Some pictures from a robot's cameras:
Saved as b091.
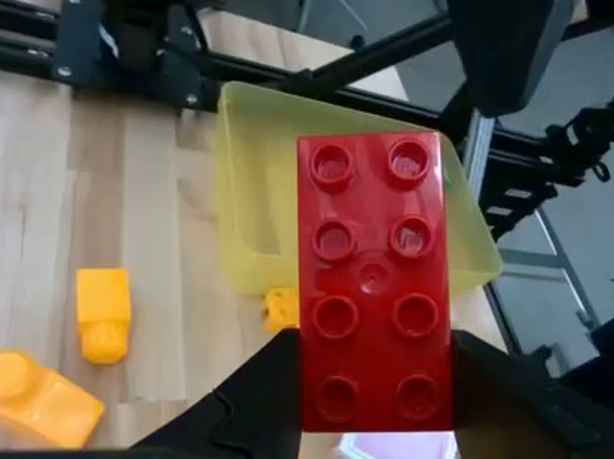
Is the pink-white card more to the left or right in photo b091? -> right
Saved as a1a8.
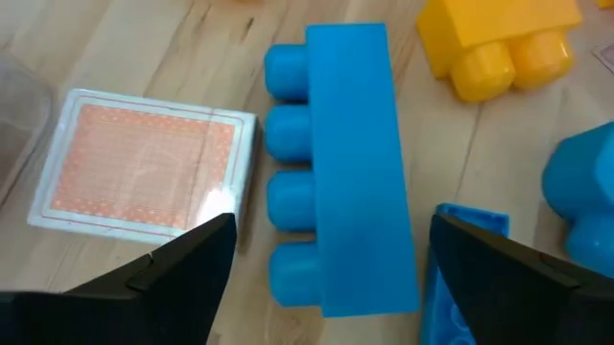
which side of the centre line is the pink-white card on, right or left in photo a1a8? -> left
